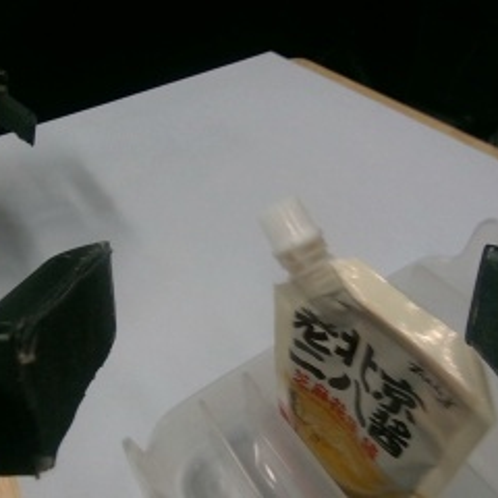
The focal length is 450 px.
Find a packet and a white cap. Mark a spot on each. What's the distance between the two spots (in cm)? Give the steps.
Packet: at (384, 399), depth ≈ 15.8 cm
White cap: at (291, 231), depth ≈ 15.8 cm
Offset in the image plane ≈ 6.8 cm
Depth offset = 15.8 − 15.8 = 0.0 cm
Straight-line distance = √(offset in the image plane² + depth offset²) = √(6.8² + 0.0²) = 6.8 cm
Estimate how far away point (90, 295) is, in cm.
8.3
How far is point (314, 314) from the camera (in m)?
0.169
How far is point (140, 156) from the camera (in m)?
0.517
